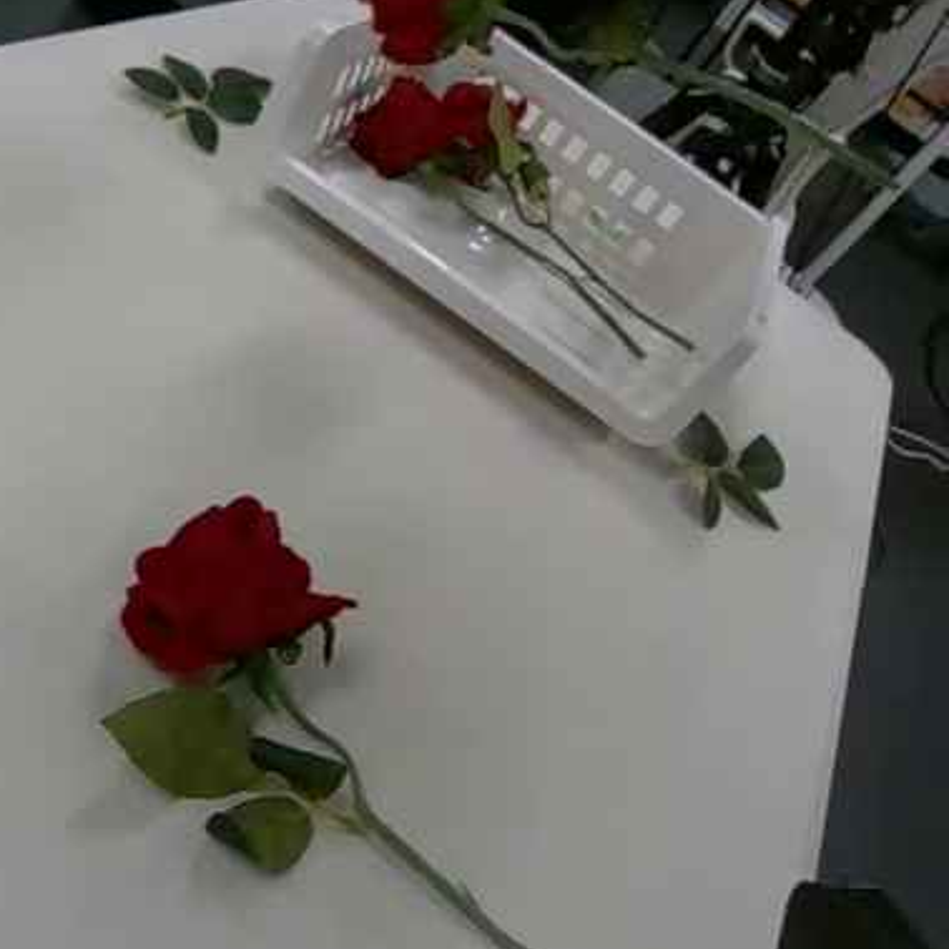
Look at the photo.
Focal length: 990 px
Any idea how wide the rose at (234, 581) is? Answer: It measures about 7.9cm.
